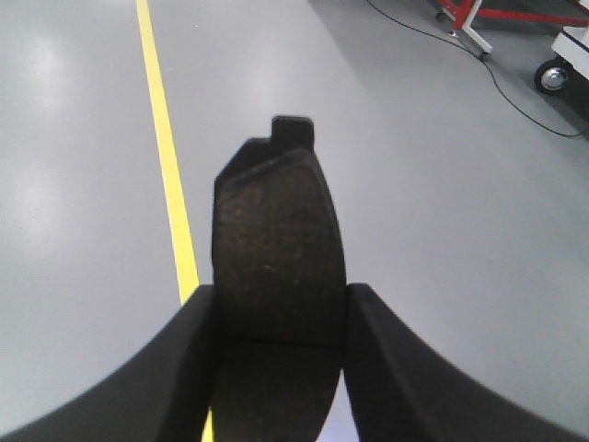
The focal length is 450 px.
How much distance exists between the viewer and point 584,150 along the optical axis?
2.25m

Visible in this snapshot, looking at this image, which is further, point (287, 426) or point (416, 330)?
point (416, 330)

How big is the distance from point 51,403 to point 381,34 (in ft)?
8.40

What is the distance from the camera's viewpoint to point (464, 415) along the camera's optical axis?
0.07m

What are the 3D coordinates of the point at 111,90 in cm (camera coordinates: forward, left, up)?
(181.3, 67.8, 44.1)

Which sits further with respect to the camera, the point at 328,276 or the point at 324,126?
the point at 324,126

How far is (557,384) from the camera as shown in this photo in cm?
126.8

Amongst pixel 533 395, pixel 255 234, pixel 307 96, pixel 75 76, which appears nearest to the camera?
pixel 255 234

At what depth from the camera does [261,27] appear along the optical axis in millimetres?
2512

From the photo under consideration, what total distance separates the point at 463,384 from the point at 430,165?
192.4 centimetres

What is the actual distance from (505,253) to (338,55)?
4.543 feet

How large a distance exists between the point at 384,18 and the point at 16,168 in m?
2.39

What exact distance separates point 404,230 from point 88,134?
1.16 metres

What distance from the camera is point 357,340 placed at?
4.28 inches

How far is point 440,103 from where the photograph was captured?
2307 mm

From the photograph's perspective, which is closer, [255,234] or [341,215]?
[255,234]

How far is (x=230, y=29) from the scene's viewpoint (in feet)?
7.89

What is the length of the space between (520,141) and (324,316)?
238.6 cm

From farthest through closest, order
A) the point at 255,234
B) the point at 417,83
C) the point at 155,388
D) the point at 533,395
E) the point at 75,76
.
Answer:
the point at 417,83 → the point at 75,76 → the point at 533,395 → the point at 255,234 → the point at 155,388

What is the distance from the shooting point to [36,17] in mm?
2099

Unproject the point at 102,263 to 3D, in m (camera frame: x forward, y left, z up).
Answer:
(1.249, 0.492, -0.170)

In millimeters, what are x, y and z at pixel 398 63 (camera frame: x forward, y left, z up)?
(2542, -649, 770)

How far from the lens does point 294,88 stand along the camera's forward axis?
211.8 cm
